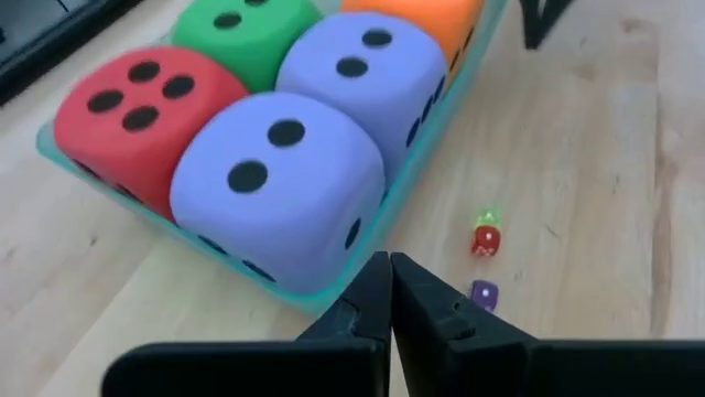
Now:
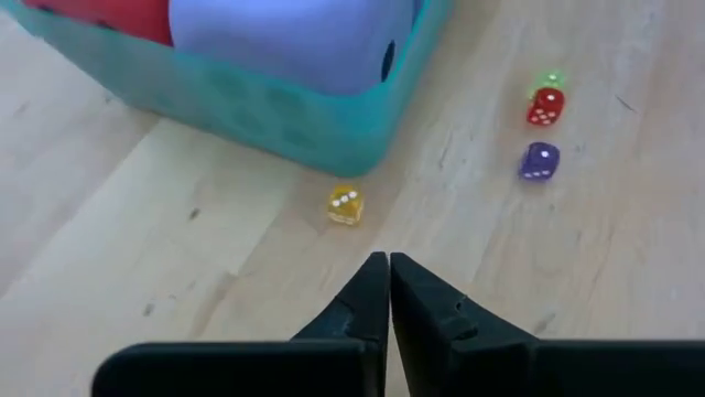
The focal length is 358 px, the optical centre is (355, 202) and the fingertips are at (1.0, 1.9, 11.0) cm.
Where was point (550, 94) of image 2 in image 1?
[488, 232]
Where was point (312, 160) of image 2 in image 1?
[287, 300]
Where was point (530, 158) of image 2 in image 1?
[473, 296]
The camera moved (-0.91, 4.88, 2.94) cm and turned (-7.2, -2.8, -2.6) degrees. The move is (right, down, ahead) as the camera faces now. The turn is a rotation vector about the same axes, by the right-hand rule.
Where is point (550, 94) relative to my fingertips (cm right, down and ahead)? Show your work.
Match in image 1: (488, 232)
Lens distortion: small
Without the rotation = (488, 232) rotated by (7.2, 2.8, 2.6) degrees = (507, 194)
Shift in y = 194 - 94 = 100 px
Pixels from centre = 194 - 202 = -8 px
Depth = (focal length · move down - pixels from centre · move ahead) / shift = (358 · 4.88 - (-8) · 2.94) / 100 = (1747.04 - (-23.52)) / 100 = 1770.56 / 100 = 17.7 cm
Right of the camera = (x - centre x) · depth / focal length = (550 - 355) · 17.7 / 358 = 9.6 cm
Down from the camera = (y - centre y) · depth / focal length = (94 - 202) · 17.7 / 358 = -5.3 cm
Offset = (right, down, depth) - fingertips = (9.6, -5.3, 17.7) - (1.0, 1.9, 11.0) = (8.6, -7.2, 6.7) cm
Between the fingers? no
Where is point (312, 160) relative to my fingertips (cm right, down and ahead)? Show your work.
Match in image 1: (287, 300)
Lens distortion: small
Without the rotation = (287, 300) rotated by (7.2, 2.8, 2.6) degrees = (303, 250)
Shift in y = 250 - 160 = 90 px
Pixels from centre = 250 - 202 = 48 px
Depth = (focal length · move down - pixels from centre · move ahead) / shift = (358 · 4.88 - 48 · 2.94) / 90 = (1747.04 - 141.12) / 90 = 1605.92 / 90 = 17.8 cm
Right of the camera = (x - centre x) · depth / focal length = (312 - 355) · 17.8 / 358 = -2.1 cm
Down from the camera = (y - centre y) · depth / focal length = (160 - 202) · 17.8 / 358 = -2.1 cm
Offset = (right, down, depth) - fingertips = (-2.1, -2.1, 17.8) - (1.0, 1.9, 11.0) = (-3.1, -4.0, 6.8) cm
Between the fingers? no
